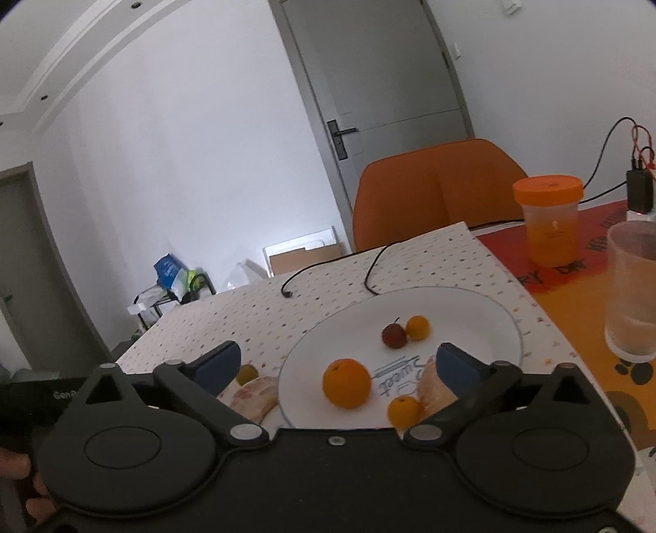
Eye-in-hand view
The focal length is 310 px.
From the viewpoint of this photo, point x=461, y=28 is 104 cm away.
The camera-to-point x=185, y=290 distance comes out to 186 cm.
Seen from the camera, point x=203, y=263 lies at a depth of 198 cm.
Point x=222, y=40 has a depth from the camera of 139 cm.
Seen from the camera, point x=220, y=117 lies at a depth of 160 cm.
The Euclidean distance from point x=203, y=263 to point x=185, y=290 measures 23 cm.
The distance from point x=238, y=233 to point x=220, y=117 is 75 cm.
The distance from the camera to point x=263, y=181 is 174 cm.
